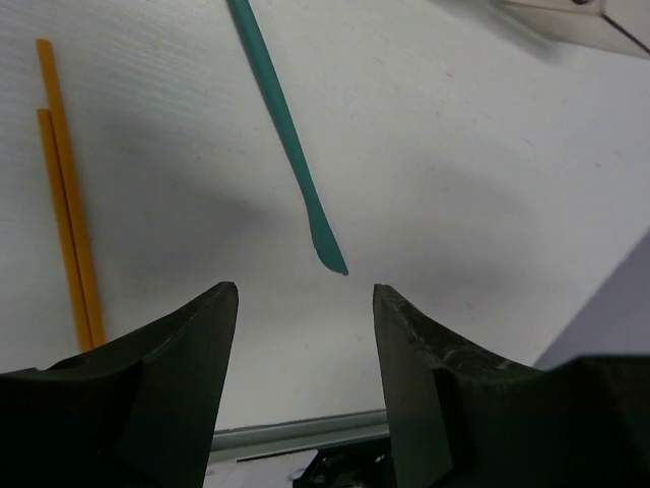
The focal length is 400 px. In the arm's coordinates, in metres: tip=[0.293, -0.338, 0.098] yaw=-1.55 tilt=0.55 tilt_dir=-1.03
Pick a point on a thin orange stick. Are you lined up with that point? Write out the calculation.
Thin orange stick: at (44, 46)
Where the gripper would land: (235, 200)
Gap right in the picture ≈ -0.059 m
Gap up in the picture ≈ 0.078 m
Picture right, in the arm's axes = (cos(yaw), sin(yaw)) = (cos(-1.55), sin(-1.55)) = (0.021, -1.000)
Picture up, in the arm's axes = (-sin(yaw), cos(yaw)) = (1.000, 0.021)
Move = gap right × picture right + gap up × picture up = -0.059 × (0.021, -1.000) + 0.078 × (1.000, 0.021) = (0.077, 0.061) m
Target = tip + move = (0.293, -0.338) + (0.077, 0.061) = (0.370, -0.277) m
Length of the move = √(0.077² + 0.061²) = 0.098 m
Lined up (within 0.02 m)? 0.098 ≥ 0.02, so no
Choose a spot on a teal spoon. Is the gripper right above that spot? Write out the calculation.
Teal spoon: at (326, 246)
Where the gripper would land: (235, 200)
Gap right in the picture ≈ 0.054 m
Gap up in the picture ≈ -0.046 m
Picture right, in the arm's axes = (cos(yaw), sin(yaw)) = (cos(-1.55), sin(-1.55)) = (0.021, -1.000)
Picture up, in the arm's axes = (-sin(yaw), cos(yaw)) = (1.000, 0.021)
Move = gap right × picture right + gap up × picture up = 0.054 × (0.021, -1.000) + (-0.046) × (1.000, 0.021) = (-0.045, -0.055) m
Target = tip + move = (0.293, -0.338) + (-0.045, -0.055) = (0.248, -0.393) m
Length of the move = √((-0.045)² + (-0.055)²) = 0.071 m
Lined up (within 0.02 m)? 0.071 ≥ 0.02, so no
